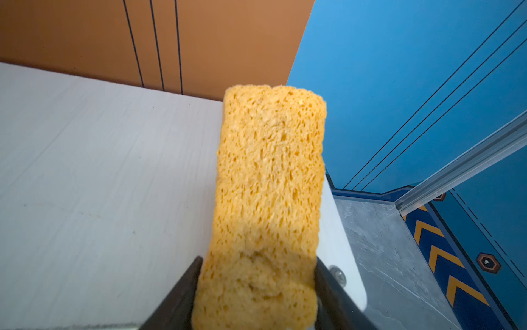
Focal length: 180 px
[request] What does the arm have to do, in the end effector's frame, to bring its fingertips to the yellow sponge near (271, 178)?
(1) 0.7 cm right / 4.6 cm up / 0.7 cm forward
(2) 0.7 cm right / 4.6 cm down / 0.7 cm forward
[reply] (1)
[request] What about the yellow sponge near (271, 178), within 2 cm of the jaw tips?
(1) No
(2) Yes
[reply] (1)
